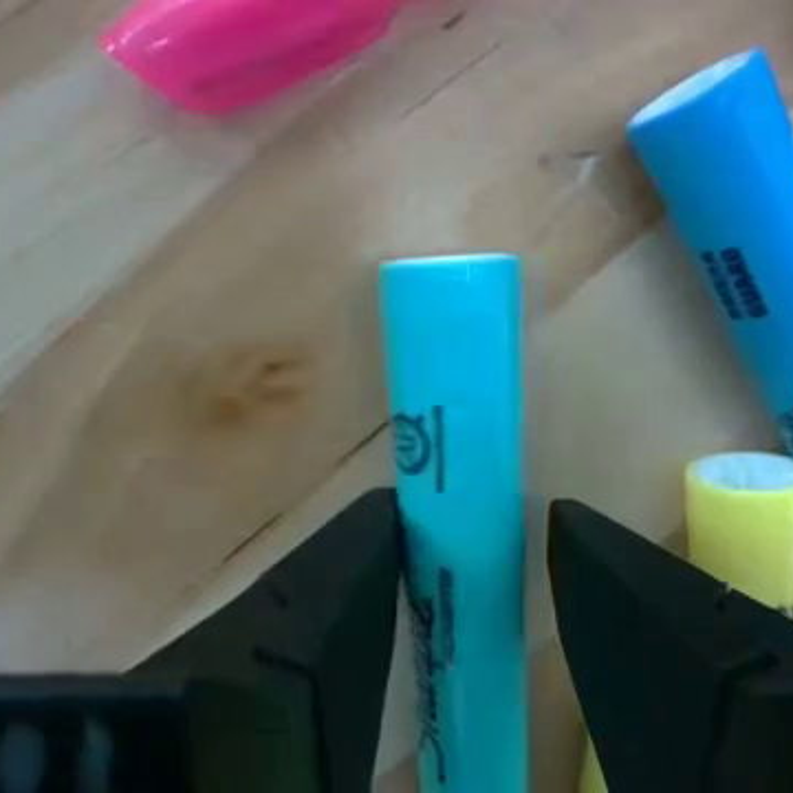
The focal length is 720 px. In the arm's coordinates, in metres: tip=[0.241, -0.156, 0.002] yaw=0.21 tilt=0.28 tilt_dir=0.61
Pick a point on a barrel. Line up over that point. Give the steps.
Barrel: at (461, 584)
Where the gripper would land: (468, 526)
Gap right in the picture ≈ -0.006 m
Gap up in the picture ≈ -0.001 m
Picture right, in the arm's axes = (cos(yaw), sin(yaw)) = (cos(0.21), sin(0.21)) = (0.978, 0.208)
Picture up, in the arm's axes = (-sin(yaw), cos(yaw)) = (-0.208, 0.978)
Move = gap right × picture right + gap up × picture up = -0.006 × (0.978, 0.208) + (-0.001) × (-0.208, 0.978) = (-0.006, -0.002) m
Target = tip + move = (0.241, -0.156) + (-0.006, -0.002) = (0.235, -0.158) m
Distance to move = √((-0.006)² + (-0.002)²) = 0.006 m
Lined up to begin with (within 0.02 m)? 0.006 < 0.02, so yes
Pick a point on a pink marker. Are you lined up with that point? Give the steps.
Pink marker: at (243, 45)
Where the gripper would land: (468, 526)
Gap right in the picture ≈ -0.031 m
Gap up in the picture ≈ 0.066 m
Picture right, in the arm's axes = (cos(yaw), sin(yaw)) = (cos(0.21), sin(0.21)) = (0.978, 0.208)
Picture up, in the arm's axes = (-sin(yaw), cos(yaw)) = (-0.208, 0.978)
Move = gap right × picture right + gap up × picture up = -0.031 × (0.978, 0.208) + 0.066 × (-0.208, 0.978) = (-0.044, 0.058) m
Target = tip + move = (0.241, -0.156) + (-0.044, 0.058) = (0.197, -0.098) m
Distance to move = √((-0.044)² + 0.058²) = 0.073 m
Lined up (within 0.02 m)? 0.073 ≥ 0.02, so no
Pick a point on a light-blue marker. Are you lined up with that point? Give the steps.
Light-blue marker: at (450, 441)
Where the gripper would land: (468, 526)
Gap right in the picture ≈ -0.008 m
Gap up in the picture ≈ 0.019 m
Picture right, in the arm's axes = (cos(yaw), sin(yaw)) = (cos(0.21), sin(0.21)) = (0.978, 0.208)
Picture up, in the arm's axes = (-sin(yaw), cos(yaw)) = (-0.208, 0.978)
Move = gap right × picture right + gap up × picture up = -0.008 × (0.978, 0.208) + 0.019 × (-0.208, 0.978) = (-0.012, 0.017) m
Target = tip + move = (0.241, -0.156) + (-0.012, 0.017) = (0.229, -0.139) m
Distance to move = √((-0.012)² + 0.017²) = 0.021 m
Lined up (within 0.02 m)? 0.021 ≥ 0.02, so no
